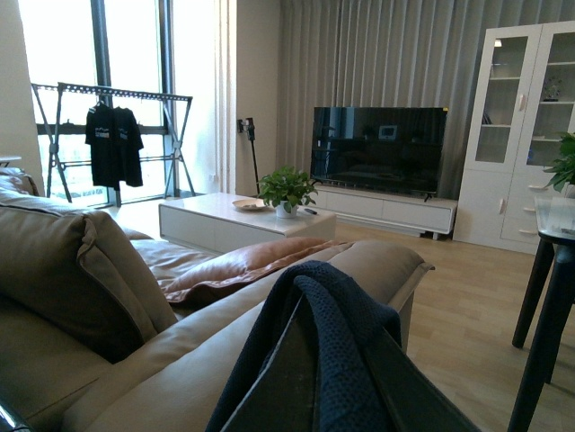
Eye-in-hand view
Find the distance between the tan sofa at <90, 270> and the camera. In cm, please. Maybe 51.6 cm.
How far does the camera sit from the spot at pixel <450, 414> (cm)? Its depth is about 5.8 cm.
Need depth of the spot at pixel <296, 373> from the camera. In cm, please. 6.4 cm, roughly.
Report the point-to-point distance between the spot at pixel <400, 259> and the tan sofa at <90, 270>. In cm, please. Looks like 78.7 cm.
